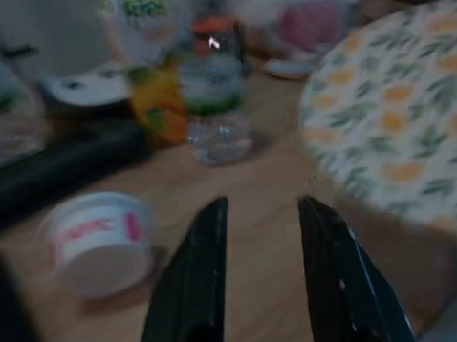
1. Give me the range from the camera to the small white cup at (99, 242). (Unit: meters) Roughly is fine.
Roughly 0.22 meters.
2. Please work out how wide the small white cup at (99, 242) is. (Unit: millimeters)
64 millimeters, roughly.
